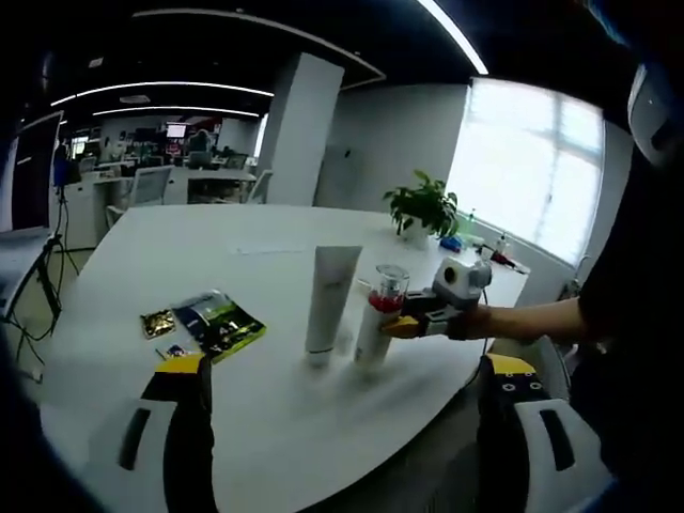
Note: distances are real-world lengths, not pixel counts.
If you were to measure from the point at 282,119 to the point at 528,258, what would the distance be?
3247mm

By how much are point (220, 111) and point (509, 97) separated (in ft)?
20.923

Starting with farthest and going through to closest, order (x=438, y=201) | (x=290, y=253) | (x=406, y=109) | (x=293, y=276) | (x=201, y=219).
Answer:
(x=406, y=109), (x=438, y=201), (x=201, y=219), (x=290, y=253), (x=293, y=276)

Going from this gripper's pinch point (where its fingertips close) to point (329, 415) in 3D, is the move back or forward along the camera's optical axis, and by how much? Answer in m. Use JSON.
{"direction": "forward", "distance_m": 0.108}

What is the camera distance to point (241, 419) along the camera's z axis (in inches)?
7.55

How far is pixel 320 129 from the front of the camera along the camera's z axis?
2785 mm

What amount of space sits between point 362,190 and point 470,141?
1.767 m

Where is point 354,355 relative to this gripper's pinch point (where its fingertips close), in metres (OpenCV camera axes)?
(0.016, 0.112, 0.220)

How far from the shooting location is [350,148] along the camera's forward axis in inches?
136.42

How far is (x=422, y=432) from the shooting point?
9.46 inches

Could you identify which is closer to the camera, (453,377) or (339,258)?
(339,258)

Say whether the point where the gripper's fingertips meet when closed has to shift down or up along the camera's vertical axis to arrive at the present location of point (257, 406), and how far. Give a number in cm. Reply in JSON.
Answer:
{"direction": "down", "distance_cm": 13.4}

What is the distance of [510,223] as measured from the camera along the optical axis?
1874 millimetres

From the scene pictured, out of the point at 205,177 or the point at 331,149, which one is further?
the point at 331,149

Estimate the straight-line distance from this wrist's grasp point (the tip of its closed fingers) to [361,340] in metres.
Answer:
0.190

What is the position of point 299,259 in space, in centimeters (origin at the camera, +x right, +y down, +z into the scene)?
(-13.2, 0.9, 63.3)

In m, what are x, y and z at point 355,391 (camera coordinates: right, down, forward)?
(0.013, 0.190, 0.276)

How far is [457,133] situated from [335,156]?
2.233 meters

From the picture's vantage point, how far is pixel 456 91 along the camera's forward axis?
2.006 m

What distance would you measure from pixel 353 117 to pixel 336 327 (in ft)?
12.913

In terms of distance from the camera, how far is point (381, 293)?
0.278m

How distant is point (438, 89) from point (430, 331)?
3167 millimetres

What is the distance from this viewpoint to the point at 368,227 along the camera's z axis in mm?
1191

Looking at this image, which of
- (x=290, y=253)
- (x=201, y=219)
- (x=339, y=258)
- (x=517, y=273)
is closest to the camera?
(x=339, y=258)

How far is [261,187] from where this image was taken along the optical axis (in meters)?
1.927

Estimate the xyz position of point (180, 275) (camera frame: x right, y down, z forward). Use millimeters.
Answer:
(-373, 43, 406)

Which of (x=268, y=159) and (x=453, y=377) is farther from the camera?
(x=268, y=159)
